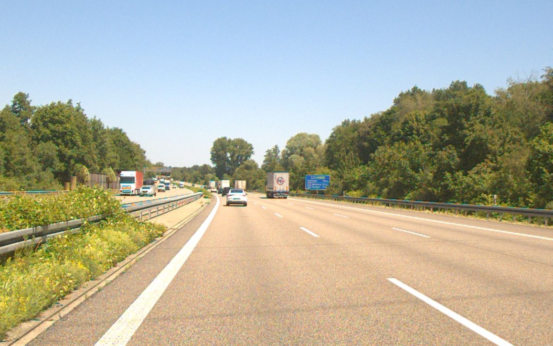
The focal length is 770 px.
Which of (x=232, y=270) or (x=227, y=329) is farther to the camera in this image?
(x=232, y=270)

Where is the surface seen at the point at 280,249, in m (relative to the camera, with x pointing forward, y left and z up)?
(19.53, -0.10, -1.84)

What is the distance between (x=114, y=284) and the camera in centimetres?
1202

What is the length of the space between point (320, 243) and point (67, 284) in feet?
38.2

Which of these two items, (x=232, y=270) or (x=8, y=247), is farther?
(x=232, y=270)

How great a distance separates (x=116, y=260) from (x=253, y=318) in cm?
674

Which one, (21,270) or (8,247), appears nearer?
(21,270)

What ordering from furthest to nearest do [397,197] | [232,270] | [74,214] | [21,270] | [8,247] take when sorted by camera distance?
1. [397,197]
2. [74,214]
3. [232,270]
4. [8,247]
5. [21,270]

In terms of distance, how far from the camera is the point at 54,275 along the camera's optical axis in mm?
10355

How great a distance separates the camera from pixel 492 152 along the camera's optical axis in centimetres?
5810

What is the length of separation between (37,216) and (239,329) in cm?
686

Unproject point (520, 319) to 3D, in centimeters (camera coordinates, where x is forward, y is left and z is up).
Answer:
(910, -286, -164)

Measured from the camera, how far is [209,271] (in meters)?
14.1

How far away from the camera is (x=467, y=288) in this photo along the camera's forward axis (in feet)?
39.4

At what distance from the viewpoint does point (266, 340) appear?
25.5ft

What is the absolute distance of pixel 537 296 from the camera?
11.2 meters

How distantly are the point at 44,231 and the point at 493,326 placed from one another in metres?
8.73

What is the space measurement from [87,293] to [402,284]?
198 inches

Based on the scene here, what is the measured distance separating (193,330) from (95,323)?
4.15 ft

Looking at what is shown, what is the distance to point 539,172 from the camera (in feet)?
148

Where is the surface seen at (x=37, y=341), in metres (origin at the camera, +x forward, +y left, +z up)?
(7.54, 2.35, -1.58)

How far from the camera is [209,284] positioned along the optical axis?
1223 centimetres

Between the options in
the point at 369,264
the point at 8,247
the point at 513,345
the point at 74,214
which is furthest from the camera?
the point at 74,214
